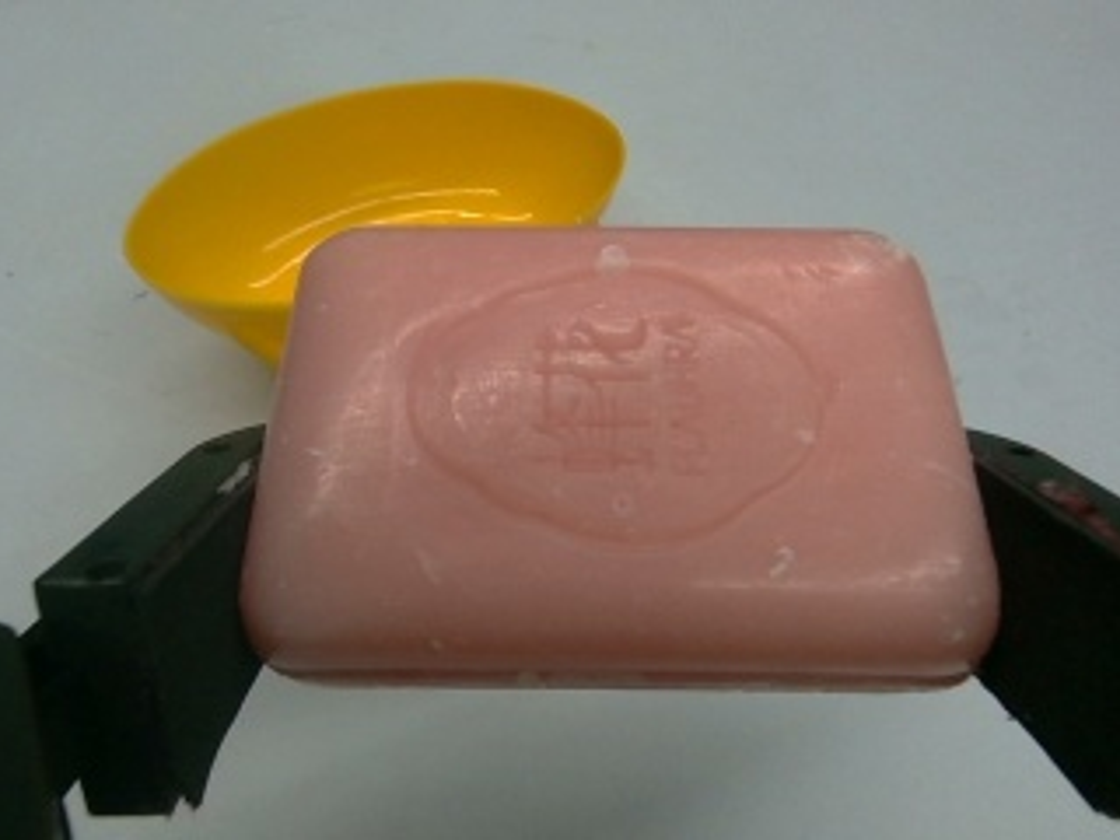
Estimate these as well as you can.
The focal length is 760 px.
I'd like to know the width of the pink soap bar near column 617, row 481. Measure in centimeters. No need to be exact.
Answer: 5
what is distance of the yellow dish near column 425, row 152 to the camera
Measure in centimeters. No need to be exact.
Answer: 23
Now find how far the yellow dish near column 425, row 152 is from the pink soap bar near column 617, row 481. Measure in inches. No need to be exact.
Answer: 7
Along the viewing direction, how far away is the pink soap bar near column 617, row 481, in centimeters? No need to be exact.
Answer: 7
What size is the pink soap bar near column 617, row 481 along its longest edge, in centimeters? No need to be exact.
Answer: 7
